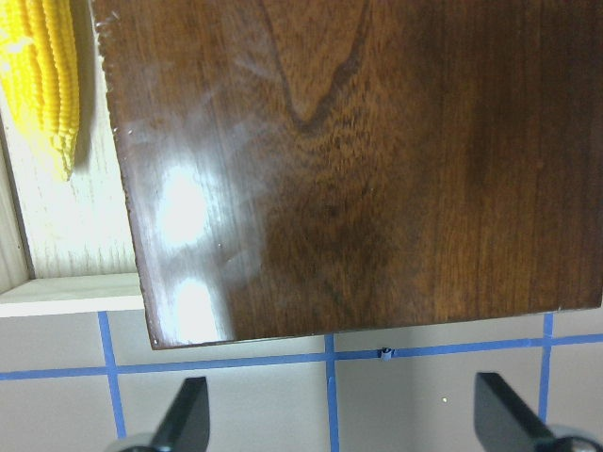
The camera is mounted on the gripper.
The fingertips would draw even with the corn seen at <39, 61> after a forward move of 0.12 metres.
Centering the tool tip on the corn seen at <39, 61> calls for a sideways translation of 0.17 metres left.
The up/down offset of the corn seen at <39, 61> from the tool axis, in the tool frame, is 0.15 metres up.
